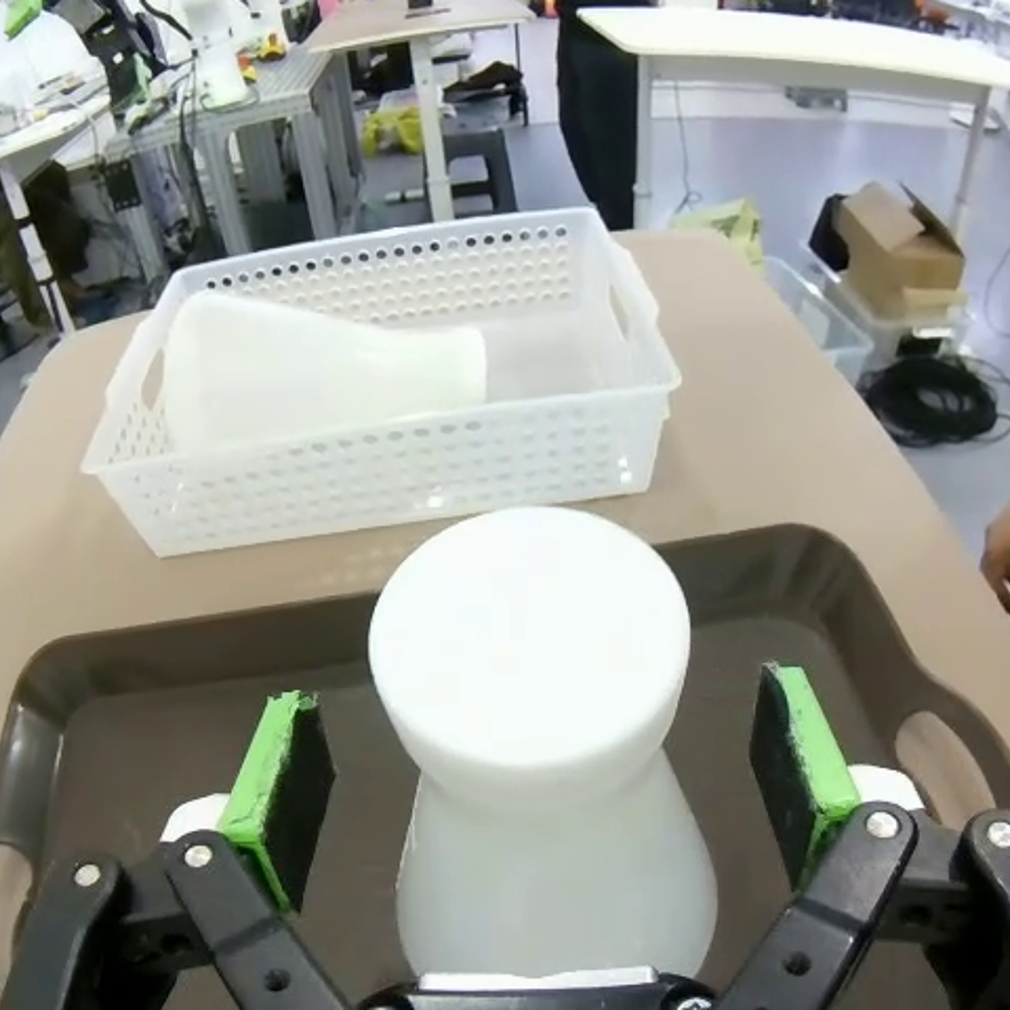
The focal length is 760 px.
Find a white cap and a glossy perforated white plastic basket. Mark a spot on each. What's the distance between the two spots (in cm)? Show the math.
White cap: pixel (533, 630), depth ~ 12.4 cm
Glossy perforated white plastic basket: pixel (529, 283), depth ~ 49.6 cm
Gap in the image plane ~ 17.8 cm
Depth gap = 49.6 - 12.4 = 37.2 cm
Distance = sqrt(gap in the image plane**2 + depth gap**2) = sqrt(17.8**2 + 37.2**2) = 41.2 cm
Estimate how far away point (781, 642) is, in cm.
32.3
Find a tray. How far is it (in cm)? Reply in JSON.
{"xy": [131, 724], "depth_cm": 30.7}
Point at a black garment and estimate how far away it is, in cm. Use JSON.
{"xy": [598, 74], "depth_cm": 174.6}
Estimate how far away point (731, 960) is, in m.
0.23
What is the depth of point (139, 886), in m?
0.10
